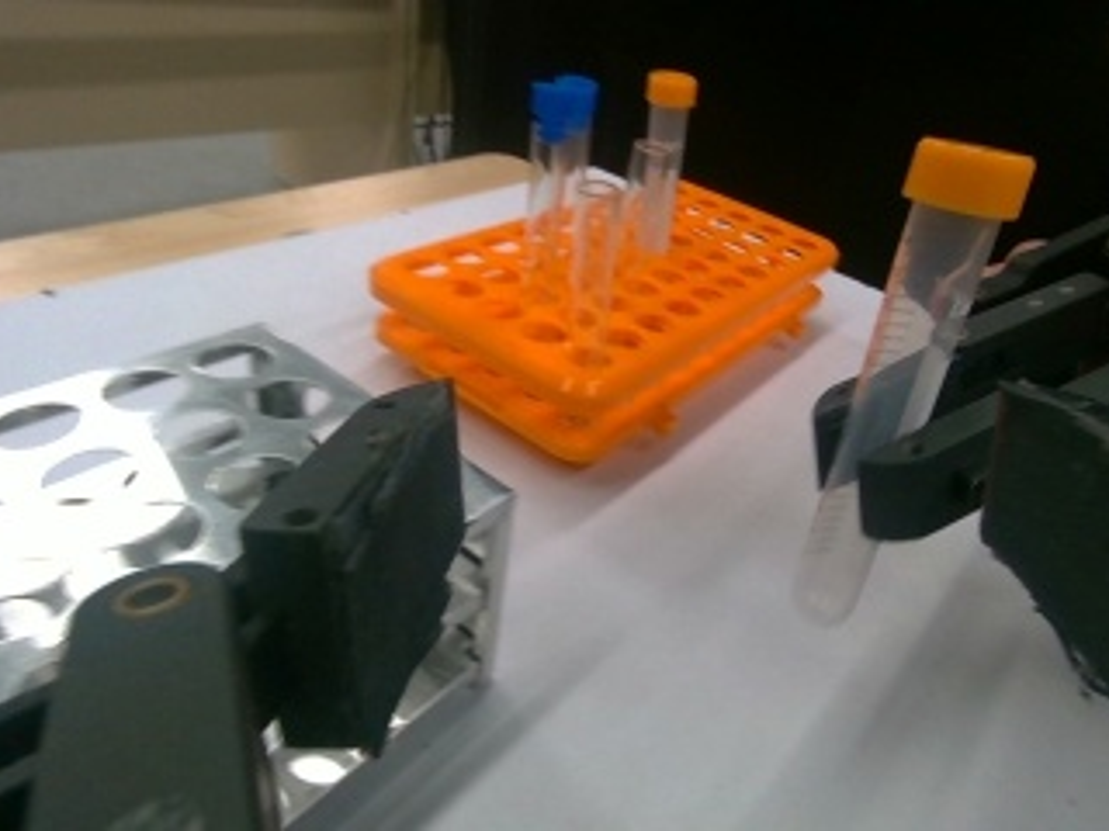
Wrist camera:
The orange cap at x=968, y=178 is at a depth of fourteen centimetres.
The estimate for the length of the orange cap at x=968, y=178 is two centimetres.
